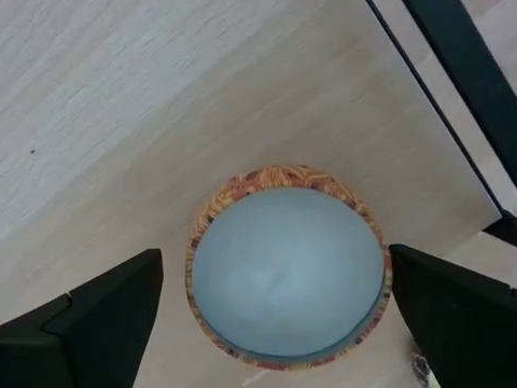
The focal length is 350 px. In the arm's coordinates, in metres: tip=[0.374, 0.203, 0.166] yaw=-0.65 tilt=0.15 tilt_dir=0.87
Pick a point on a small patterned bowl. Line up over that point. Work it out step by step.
Small patterned bowl: pixel (288, 265)
Spot straight below the gripper: (271, 258)
Offset right in the picture ≈ 0.004 m
Offset up in the picture ≈ 0.003 m
Picture right, in the arm's axes = (cos(yaw), sin(yaw)) = (cos(-0.65), sin(-0.65)) = (0.796, -0.605)
Picture up, in the arm's axes = (-sin(yaw), cos(yaw)) = (0.605, 0.796)
Move = offset right · picture right + offset up · picture up = 0.004 · (0.796, -0.605) + 0.003 · (0.605, 0.796) = (0.005, 0.000) m
Goal = tip + move = (0.374, 0.203) + (0.005, 0.000) = (0.379, 0.203) m
Distance to move = √(0.005² + 0.000²) = 0.005 m
Lined up before moving (within 0.02 m)? 0.005 < 0.02, so yes
